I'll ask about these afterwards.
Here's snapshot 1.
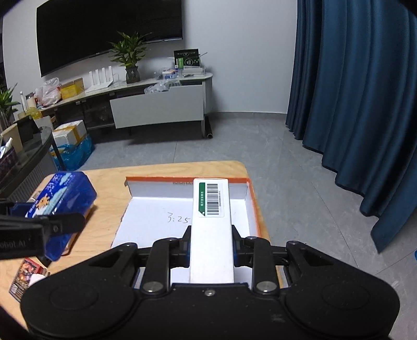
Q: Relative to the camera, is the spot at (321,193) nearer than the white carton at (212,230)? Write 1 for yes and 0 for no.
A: 0
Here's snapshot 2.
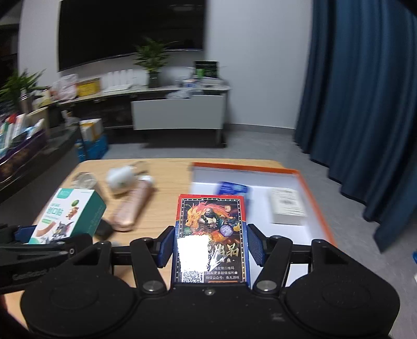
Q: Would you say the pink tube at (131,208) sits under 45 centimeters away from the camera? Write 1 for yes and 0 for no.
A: 1
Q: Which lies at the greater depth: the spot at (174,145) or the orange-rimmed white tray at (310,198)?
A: the spot at (174,145)
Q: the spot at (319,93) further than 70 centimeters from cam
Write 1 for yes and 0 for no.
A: 1
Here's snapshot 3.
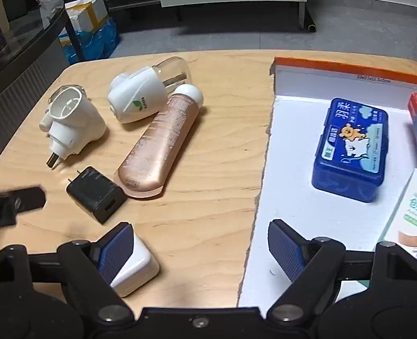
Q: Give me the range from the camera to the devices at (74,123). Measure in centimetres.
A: approx. 26.8 centimeters
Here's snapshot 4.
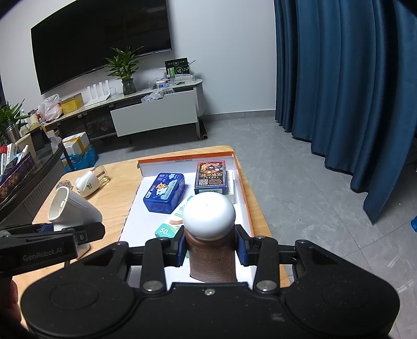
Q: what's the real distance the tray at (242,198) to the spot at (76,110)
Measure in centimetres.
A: approx. 167.4 centimeters
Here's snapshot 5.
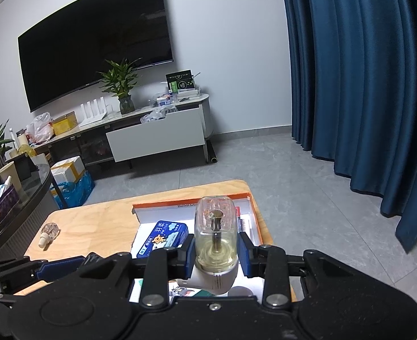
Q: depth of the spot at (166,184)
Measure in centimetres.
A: approx. 130.3 centimeters
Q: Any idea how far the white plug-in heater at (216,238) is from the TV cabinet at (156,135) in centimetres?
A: approx. 119.0 centimeters
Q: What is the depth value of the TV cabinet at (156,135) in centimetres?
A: approx. 124.1 centimeters
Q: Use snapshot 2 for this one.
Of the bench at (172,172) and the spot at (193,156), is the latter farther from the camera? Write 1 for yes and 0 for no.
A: 1
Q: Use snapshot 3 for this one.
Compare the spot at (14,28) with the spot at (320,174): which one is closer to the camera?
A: the spot at (320,174)
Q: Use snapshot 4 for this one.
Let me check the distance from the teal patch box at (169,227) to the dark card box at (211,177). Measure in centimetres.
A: approx. 12.2 centimeters
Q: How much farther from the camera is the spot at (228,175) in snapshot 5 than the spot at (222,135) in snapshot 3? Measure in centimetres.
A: 100.2 centimeters
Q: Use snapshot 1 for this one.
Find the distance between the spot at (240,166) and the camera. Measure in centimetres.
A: approx. 43.6 centimeters
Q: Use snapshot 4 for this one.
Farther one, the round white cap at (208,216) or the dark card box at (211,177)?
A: the dark card box
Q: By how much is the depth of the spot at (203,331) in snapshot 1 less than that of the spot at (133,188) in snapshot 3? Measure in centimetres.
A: 21.6 centimeters
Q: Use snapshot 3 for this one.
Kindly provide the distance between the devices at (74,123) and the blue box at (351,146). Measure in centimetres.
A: approx. 25.1 centimeters
